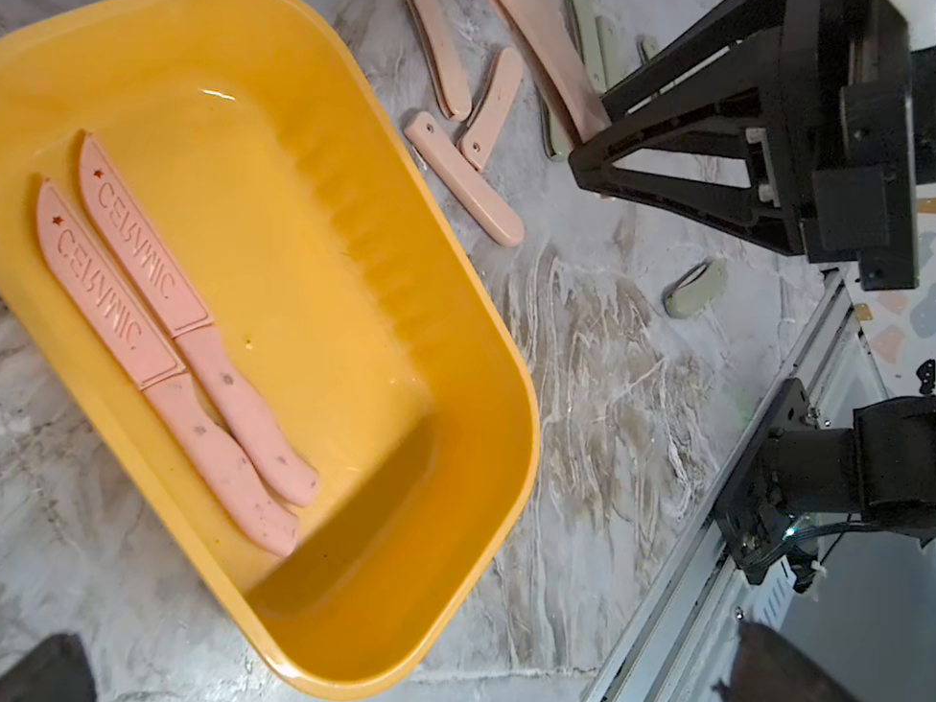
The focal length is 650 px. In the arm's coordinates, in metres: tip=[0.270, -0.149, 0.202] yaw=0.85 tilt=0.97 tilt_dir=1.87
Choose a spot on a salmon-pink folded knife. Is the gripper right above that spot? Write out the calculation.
Salmon-pink folded knife: at (537, 15)
Where the gripper would land: (101, 574)
Gap right in the image ≈ 0.086 m
Gap up in the image ≈ 0.177 m
Image right, in the arm's axes = (cos(yaw), sin(yaw)) = (cos(0.85), sin(0.85)) = (0.660, 0.751)
Image up, in the arm's axes = (-sin(yaw), cos(yaw)) = (-0.751, 0.660)
Move = gap right × image right + gap up × image up = 0.086 × (0.660, 0.751) + 0.177 × (-0.751, 0.660) = (-0.076, 0.181) m
New position = tip + move = (0.270, -0.149) + (-0.076, 0.181) = (0.194, 0.032) m
Length of the move = √((-0.076)² + 0.181²) = 0.196 m
Lined up (within 0.02 m)? 0.196 ≥ 0.02, so no
